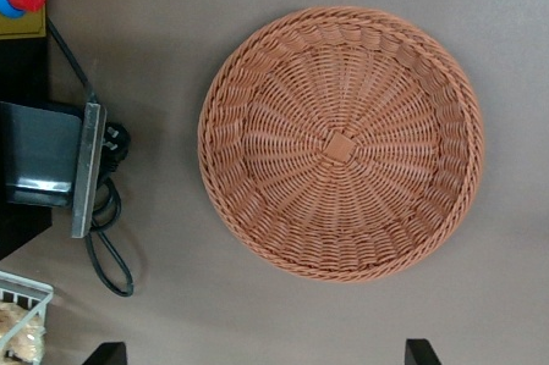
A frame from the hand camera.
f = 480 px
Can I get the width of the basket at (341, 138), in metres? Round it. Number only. 0.29
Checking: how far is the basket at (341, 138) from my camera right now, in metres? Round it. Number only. 0.52
